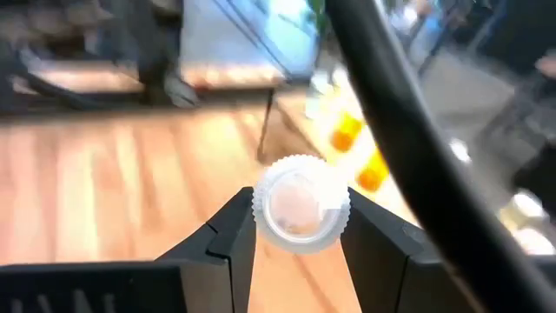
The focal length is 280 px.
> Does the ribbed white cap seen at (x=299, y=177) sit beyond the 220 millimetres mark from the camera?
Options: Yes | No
No
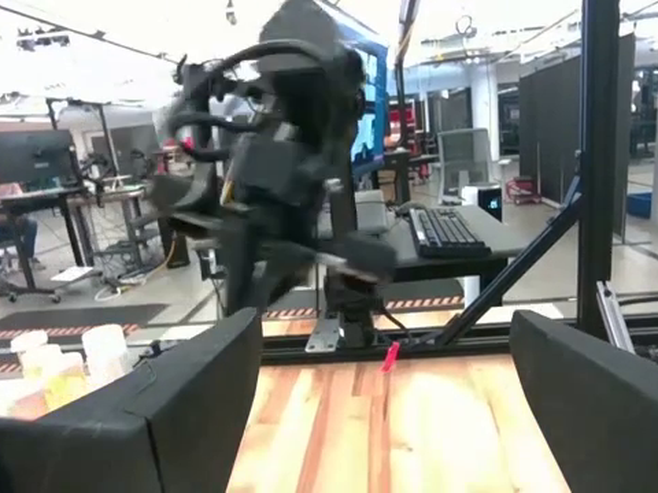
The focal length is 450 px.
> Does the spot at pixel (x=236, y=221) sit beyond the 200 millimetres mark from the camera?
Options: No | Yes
Yes
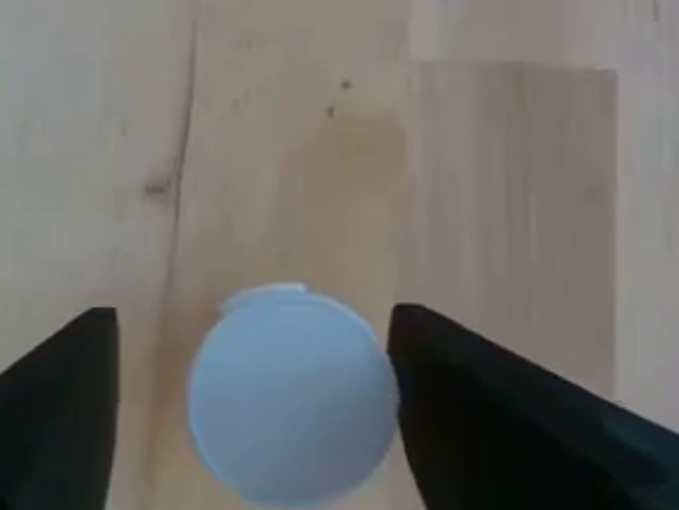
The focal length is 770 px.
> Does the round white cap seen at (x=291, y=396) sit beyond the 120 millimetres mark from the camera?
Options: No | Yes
No
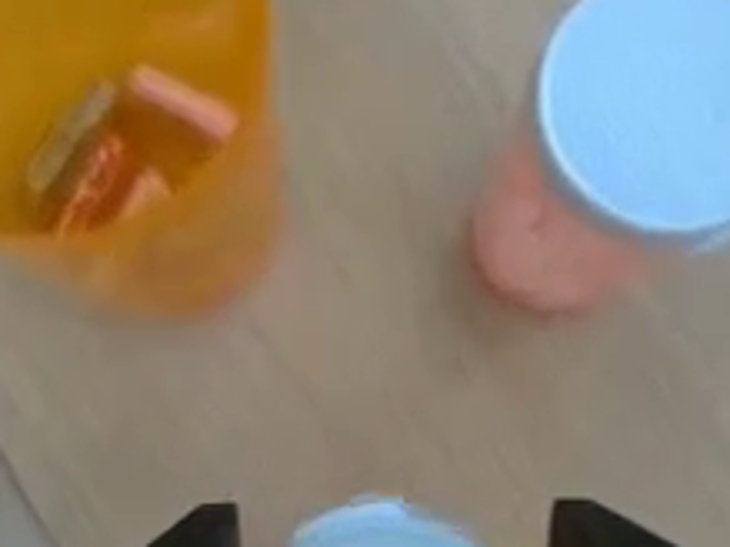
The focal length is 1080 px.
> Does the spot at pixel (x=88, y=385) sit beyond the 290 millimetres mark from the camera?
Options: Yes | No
No
